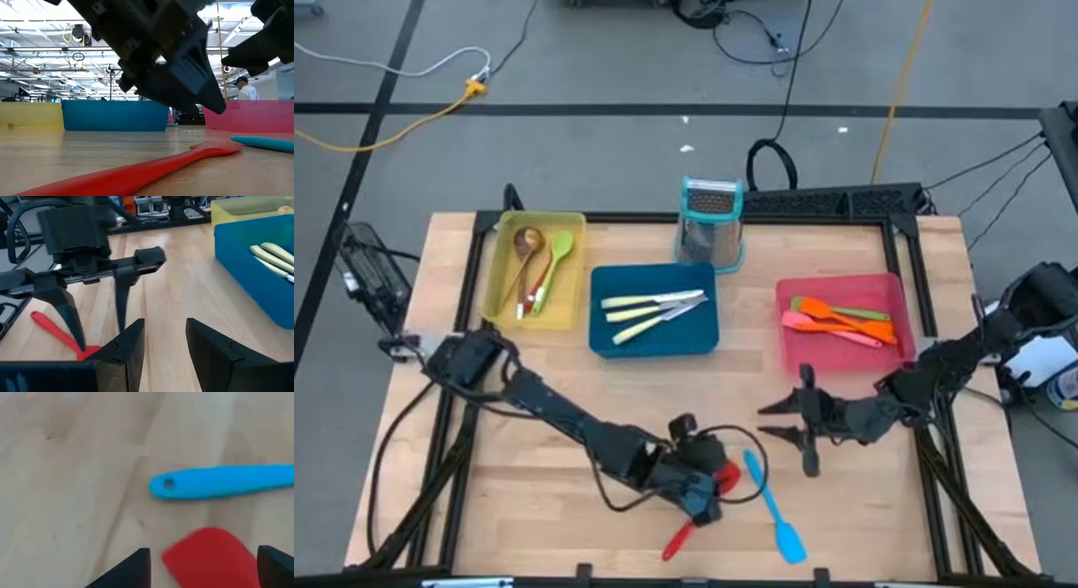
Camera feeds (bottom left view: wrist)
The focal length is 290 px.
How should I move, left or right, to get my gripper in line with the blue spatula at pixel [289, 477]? right
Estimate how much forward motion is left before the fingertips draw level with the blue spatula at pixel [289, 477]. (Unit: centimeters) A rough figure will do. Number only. 6
